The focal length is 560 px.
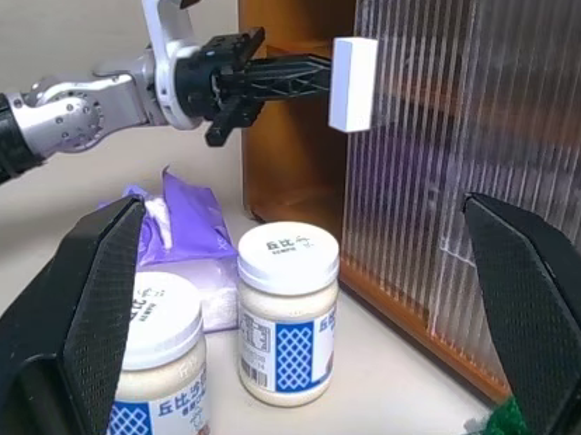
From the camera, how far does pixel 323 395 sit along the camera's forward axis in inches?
12.89

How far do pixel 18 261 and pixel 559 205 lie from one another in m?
0.39

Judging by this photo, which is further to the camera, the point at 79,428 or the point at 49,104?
the point at 49,104

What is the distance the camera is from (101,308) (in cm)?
8.1

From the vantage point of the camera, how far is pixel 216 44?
1.199ft

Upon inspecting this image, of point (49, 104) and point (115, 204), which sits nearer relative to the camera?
point (115, 204)

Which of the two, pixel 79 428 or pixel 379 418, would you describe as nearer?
pixel 79 428

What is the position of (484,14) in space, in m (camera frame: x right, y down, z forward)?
(0.091, -0.095, 0.256)

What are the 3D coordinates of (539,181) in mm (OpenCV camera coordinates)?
(115, -17, 260)

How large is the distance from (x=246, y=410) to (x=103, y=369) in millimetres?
250

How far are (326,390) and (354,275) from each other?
94 mm

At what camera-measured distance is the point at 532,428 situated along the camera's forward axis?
0.269 feet

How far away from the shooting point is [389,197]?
1.124 feet

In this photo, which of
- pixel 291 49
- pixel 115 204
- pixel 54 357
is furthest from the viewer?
pixel 291 49

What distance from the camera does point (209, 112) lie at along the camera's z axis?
372 mm

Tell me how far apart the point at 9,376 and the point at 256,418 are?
0.26m

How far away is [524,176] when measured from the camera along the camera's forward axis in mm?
265

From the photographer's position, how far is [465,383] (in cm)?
33.6

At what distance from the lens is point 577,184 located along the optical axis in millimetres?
246

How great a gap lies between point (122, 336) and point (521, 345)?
63 millimetres

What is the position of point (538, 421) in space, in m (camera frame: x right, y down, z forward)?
(0.035, 0.029, 0.081)

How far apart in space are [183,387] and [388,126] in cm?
18.5

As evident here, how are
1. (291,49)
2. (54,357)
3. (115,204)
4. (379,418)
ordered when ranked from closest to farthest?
(54,357) → (115,204) → (379,418) → (291,49)
